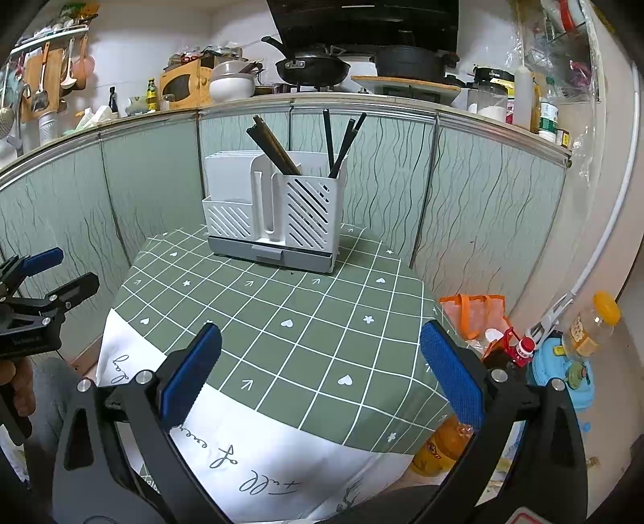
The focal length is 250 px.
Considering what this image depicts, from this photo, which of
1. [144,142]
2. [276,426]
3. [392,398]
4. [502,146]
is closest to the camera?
[276,426]

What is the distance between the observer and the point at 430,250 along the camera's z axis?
71.8cm

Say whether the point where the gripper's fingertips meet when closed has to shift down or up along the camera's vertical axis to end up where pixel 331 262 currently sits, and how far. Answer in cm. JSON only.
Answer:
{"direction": "up", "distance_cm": 2.8}

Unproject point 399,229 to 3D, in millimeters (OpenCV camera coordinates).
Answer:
(250, -86, 743)

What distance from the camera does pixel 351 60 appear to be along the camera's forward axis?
972mm

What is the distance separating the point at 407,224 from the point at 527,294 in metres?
0.50

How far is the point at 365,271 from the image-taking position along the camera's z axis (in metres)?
0.43

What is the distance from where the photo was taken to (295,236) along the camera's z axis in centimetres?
39.5

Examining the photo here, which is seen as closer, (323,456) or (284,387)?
(323,456)

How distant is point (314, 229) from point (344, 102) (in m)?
0.48

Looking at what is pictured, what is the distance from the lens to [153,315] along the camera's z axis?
30.6 cm

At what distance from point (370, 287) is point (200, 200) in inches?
36.43

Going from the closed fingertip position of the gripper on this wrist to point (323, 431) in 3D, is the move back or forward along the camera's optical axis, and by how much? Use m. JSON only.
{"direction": "forward", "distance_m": 0.068}

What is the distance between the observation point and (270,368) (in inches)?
10.16

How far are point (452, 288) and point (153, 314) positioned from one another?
82.1cm

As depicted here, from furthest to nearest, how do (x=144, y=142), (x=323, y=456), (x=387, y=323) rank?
(x=144, y=142) → (x=387, y=323) → (x=323, y=456)

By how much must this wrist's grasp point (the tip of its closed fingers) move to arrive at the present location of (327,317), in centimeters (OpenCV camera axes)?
(1.0, 4.4, 20.1)

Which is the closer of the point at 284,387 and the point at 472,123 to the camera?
the point at 284,387

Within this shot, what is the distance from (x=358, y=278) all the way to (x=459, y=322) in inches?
15.66

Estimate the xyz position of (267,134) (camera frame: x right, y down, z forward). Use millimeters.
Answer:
(-68, -160, 290)

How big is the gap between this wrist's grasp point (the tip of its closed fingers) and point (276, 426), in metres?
0.15

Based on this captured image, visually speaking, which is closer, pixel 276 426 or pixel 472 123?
pixel 276 426

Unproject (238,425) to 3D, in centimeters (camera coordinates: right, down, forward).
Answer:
(-8.0, 16.6, 19.5)

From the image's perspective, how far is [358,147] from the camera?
0.67m

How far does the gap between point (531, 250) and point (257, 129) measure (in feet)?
2.66

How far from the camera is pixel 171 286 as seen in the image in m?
0.36

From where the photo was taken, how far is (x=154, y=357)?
0.24 meters
